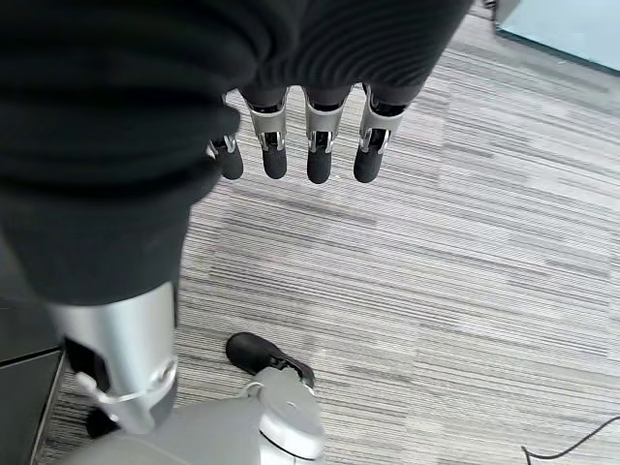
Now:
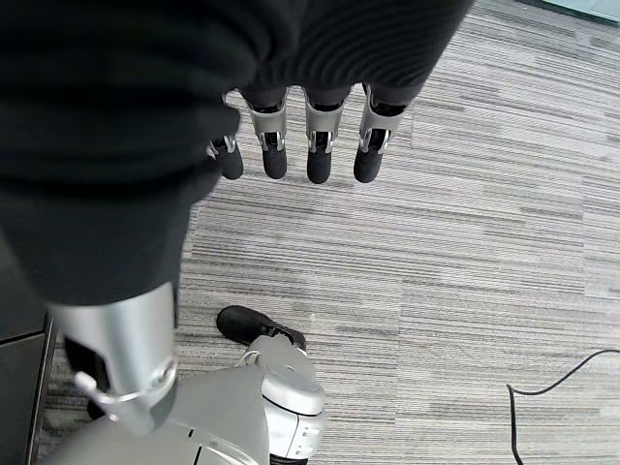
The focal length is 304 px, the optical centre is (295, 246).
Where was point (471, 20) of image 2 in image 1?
[505, 71]
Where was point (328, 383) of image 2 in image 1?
[333, 425]
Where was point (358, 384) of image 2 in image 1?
[365, 429]
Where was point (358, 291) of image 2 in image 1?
[373, 330]
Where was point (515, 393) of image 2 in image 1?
[529, 456]
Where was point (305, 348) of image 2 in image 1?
[313, 385]
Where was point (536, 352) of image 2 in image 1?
[553, 413]
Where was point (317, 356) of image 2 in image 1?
[324, 394]
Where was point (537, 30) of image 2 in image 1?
[571, 84]
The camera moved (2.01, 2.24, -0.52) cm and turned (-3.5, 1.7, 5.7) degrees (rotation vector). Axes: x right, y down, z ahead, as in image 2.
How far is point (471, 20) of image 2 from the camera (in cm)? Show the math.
Same point in image 1: (505, 71)
Lens distortion: small
Corrected for the turn = (505, 71) rotated by (3.5, -1.7, -5.7) degrees = (480, 29)
Parallax in x = 480 - 471 = 9 px, too small to triangulate
Estimated depth ≈ 74.0 cm
